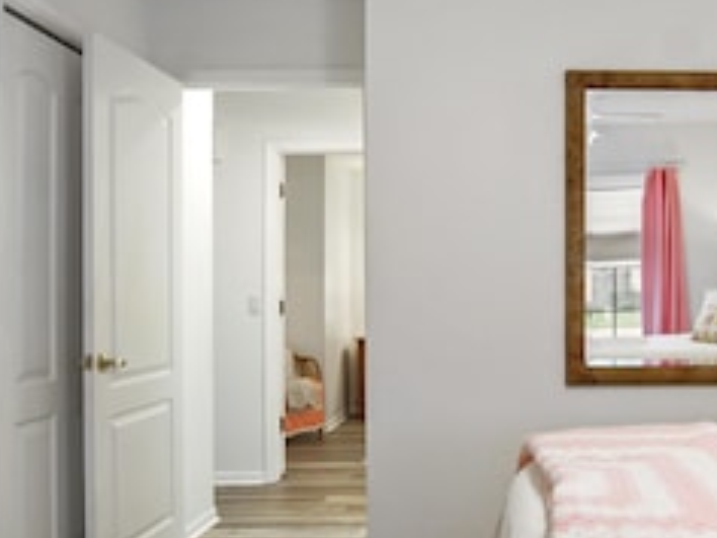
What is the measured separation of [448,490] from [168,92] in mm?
1874

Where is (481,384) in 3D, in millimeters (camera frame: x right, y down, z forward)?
(449, 408, 3260)

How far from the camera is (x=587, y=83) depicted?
320cm

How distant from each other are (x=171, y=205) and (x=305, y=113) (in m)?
1.64

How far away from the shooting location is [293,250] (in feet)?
24.4

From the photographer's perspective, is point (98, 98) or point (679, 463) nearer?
point (679, 463)

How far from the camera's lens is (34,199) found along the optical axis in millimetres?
3178

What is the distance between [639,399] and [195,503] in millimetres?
2296

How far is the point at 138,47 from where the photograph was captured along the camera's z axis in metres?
3.94

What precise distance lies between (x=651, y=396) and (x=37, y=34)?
240 cm

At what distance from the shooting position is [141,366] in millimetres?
3586

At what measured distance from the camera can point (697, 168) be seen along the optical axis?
10.5ft

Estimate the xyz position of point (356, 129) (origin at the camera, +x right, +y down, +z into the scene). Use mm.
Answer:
(19, -810, 5383)

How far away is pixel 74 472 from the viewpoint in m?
3.48

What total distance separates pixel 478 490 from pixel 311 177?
4476 mm

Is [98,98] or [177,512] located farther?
[177,512]

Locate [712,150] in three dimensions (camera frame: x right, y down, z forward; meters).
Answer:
(1.29, -0.43, 3.19)

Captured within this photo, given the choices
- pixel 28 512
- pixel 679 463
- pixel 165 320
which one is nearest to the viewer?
pixel 679 463

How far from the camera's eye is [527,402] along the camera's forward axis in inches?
128

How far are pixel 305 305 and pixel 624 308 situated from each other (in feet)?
14.4

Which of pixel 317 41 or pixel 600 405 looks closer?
pixel 600 405

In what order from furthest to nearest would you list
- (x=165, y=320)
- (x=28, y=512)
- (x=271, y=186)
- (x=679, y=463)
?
(x=271, y=186) → (x=165, y=320) → (x=28, y=512) → (x=679, y=463)

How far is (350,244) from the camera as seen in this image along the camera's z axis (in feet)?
26.5
